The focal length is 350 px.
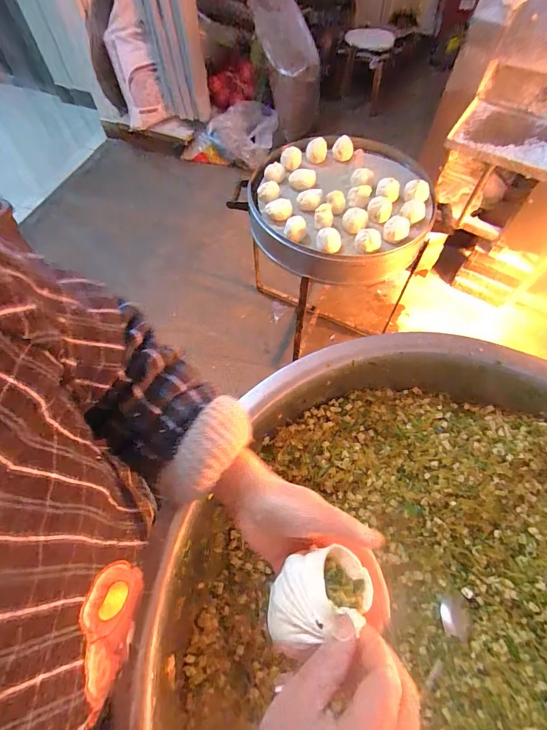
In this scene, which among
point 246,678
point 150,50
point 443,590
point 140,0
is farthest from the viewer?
point 150,50

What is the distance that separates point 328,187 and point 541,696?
1.212 m

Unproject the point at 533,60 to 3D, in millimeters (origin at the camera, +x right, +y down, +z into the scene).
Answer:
(814, -951, 1084)

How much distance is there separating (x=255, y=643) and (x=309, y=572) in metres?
0.265

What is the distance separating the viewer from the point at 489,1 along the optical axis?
1064 mm

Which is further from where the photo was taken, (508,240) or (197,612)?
(508,240)

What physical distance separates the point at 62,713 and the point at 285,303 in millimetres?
1489

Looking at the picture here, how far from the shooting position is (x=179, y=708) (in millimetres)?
363

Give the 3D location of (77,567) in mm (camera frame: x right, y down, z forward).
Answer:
(-100, 103, 177)

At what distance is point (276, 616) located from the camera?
25.7cm

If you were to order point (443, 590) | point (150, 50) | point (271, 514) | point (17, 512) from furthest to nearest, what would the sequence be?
1. point (150, 50)
2. point (443, 590)
3. point (271, 514)
4. point (17, 512)

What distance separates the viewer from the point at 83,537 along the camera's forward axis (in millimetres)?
184

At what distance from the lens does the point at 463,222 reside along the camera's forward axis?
146.5cm

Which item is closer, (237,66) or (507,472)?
(507,472)

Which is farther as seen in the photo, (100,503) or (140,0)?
(140,0)

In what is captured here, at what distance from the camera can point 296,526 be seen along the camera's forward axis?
278 mm

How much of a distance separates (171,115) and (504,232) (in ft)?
5.892

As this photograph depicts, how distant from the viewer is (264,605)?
1.522ft

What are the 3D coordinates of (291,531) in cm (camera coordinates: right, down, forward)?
(1.4, 13.6, 28.3)

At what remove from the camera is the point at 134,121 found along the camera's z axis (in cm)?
201.0

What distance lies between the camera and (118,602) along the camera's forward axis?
0.203 metres

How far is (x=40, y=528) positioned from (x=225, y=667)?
0.385m

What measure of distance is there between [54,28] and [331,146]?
66.30 inches
